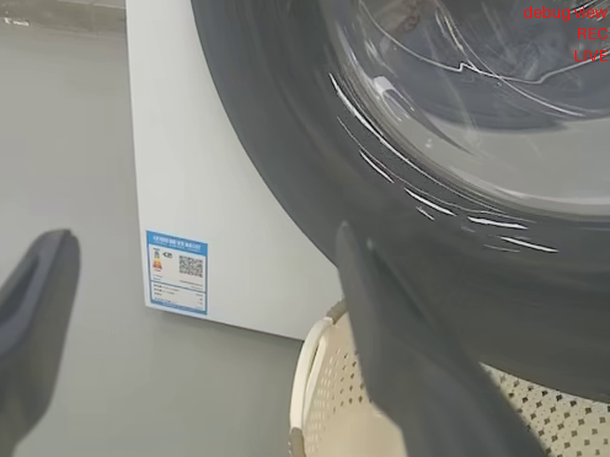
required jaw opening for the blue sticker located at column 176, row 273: 7.0 centimetres
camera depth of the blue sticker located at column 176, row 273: 64.9 centimetres
